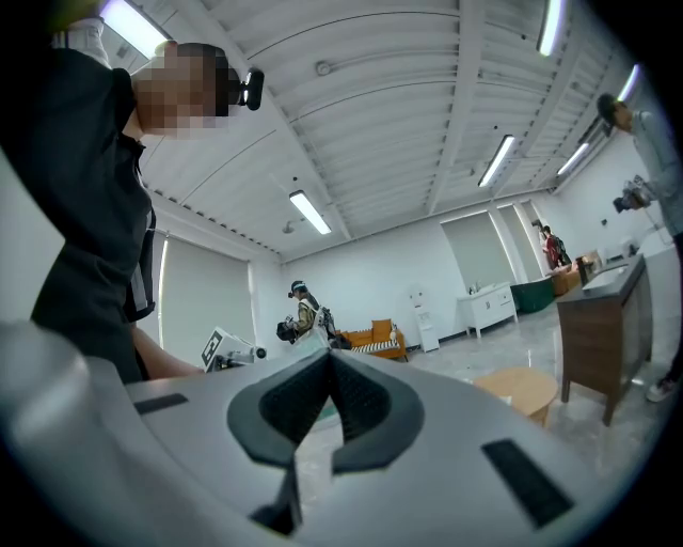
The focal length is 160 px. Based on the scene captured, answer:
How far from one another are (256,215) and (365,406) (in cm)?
302.7

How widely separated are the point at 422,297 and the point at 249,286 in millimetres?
3648

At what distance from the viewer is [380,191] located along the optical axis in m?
2.58

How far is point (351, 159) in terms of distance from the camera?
189.0 centimetres

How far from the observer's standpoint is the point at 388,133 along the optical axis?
153.7 cm

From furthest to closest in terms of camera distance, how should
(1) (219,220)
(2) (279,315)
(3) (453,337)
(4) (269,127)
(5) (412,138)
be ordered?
1. (2) (279,315)
2. (3) (453,337)
3. (1) (219,220)
4. (5) (412,138)
5. (4) (269,127)

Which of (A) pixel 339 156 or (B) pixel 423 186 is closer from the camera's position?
(A) pixel 339 156

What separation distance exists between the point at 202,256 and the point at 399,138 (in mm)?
3499

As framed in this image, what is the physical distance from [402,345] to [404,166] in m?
2.98

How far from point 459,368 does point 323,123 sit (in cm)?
335.9

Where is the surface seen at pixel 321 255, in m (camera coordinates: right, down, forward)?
(-0.253, -0.443, 4.116)

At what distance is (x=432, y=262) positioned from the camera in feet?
10.59

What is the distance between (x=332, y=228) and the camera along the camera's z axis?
3.53 m

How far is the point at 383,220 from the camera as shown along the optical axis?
11.759 feet

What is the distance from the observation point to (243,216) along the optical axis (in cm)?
251.2

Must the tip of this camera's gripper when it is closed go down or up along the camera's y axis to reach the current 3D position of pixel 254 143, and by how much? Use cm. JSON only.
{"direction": "up", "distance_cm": 147.1}

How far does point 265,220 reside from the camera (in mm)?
2777

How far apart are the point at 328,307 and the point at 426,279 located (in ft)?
7.62

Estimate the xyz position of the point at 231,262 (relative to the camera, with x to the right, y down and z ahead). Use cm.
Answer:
(-203.1, -21.9, 296.0)

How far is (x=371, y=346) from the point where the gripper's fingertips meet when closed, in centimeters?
316.3

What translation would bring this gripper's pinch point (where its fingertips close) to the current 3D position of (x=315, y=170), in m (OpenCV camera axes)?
(-0.197, -1.355, 1.732)

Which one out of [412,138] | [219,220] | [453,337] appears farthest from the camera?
[453,337]

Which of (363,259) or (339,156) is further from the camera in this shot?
(363,259)

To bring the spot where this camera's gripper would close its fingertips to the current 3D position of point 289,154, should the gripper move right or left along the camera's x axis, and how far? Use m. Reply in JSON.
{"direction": "left", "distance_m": 0.490}

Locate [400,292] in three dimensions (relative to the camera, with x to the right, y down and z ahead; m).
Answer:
(1.506, 0.417, 3.336)

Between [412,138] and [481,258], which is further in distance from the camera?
[481,258]

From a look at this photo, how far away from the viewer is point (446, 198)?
3013 millimetres
